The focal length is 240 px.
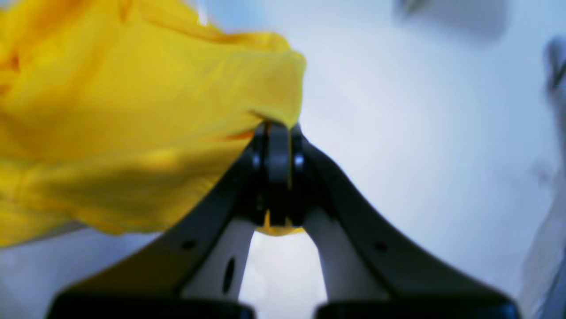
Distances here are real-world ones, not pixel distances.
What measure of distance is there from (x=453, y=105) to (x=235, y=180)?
0.367m

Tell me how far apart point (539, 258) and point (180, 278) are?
0.479 m

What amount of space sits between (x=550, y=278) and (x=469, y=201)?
15.5cm

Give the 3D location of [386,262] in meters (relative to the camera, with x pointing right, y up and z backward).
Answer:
(0.022, -0.022, -0.053)

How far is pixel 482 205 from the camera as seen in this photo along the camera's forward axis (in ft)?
1.080

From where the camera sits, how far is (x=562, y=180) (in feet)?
1.085

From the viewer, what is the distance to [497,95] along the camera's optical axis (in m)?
0.333

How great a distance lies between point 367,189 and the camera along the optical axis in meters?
0.327

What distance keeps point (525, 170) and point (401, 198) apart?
0.178 m

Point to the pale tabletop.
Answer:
[420, 133]

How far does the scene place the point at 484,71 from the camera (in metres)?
0.333

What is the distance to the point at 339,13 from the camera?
0.327 metres

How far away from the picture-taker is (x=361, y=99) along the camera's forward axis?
330mm

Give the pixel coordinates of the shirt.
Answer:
(133, 110)

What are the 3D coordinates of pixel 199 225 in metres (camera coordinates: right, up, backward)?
(-0.022, -0.017, -0.064)

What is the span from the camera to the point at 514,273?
32.6 centimetres
